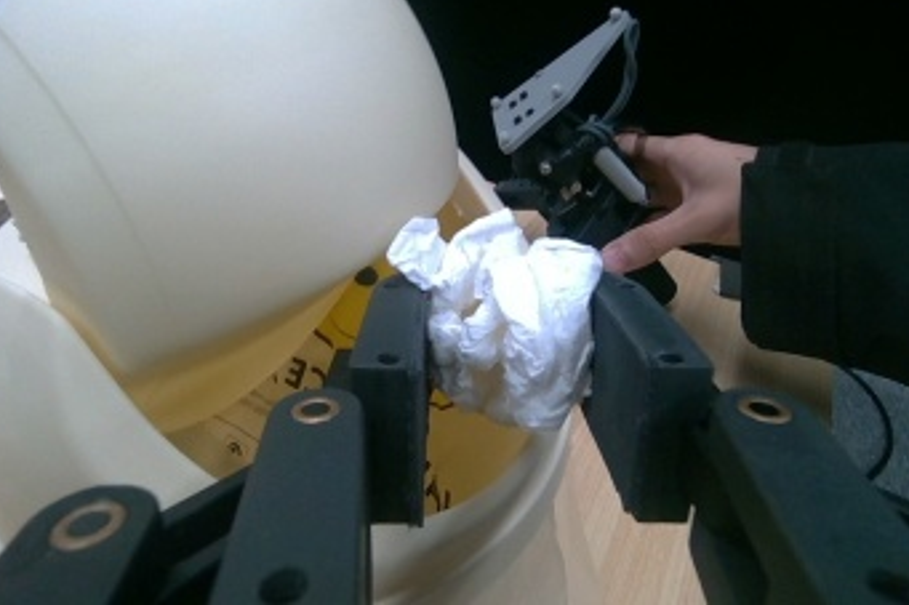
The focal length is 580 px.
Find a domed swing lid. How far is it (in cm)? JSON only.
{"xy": [211, 153], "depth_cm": 8.4}
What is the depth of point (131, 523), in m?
0.05
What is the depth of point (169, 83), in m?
0.08
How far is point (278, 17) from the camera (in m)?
0.09
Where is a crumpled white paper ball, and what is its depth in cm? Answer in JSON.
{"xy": [507, 313], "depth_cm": 9.1}
